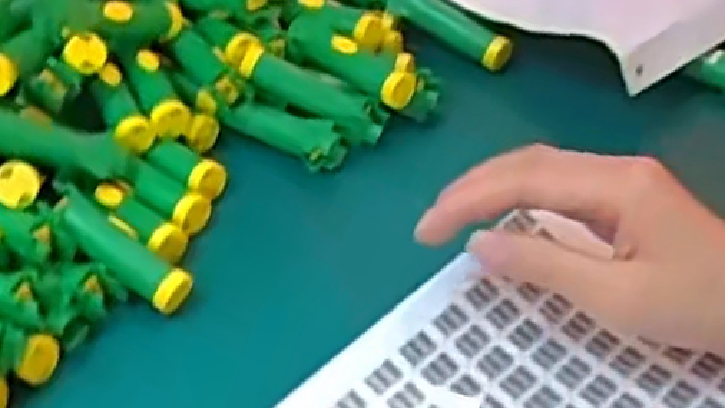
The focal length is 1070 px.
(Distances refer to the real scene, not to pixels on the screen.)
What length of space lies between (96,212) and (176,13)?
0.450 ft

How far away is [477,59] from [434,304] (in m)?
0.184

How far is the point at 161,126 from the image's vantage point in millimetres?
542

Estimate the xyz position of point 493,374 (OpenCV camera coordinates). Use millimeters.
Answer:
(54, 70, 444)

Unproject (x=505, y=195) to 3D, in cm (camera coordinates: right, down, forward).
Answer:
(5.5, -0.3, 41.6)

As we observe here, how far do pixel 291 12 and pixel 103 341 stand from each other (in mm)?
214

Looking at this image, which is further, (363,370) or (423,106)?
(423,106)

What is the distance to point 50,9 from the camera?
0.518 meters

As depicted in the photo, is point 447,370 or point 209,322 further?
point 209,322

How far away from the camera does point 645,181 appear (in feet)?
1.370

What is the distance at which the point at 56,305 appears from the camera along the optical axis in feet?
1.546

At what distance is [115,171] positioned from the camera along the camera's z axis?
0.517m

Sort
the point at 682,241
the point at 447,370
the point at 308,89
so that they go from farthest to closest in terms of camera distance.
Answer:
the point at 308,89 → the point at 447,370 → the point at 682,241

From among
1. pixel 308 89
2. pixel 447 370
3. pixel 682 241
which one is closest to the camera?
pixel 682 241

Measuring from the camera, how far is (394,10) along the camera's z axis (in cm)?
61.0

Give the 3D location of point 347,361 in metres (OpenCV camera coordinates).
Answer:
(-0.006, 0.064, 0.442)

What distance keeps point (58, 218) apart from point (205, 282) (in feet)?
0.242

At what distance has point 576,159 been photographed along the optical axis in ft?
1.381

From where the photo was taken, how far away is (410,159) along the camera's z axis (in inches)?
21.97

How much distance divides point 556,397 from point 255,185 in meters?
0.189

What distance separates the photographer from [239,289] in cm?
50.8

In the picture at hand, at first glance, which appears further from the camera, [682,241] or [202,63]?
[202,63]

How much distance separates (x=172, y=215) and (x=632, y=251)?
0.220 meters
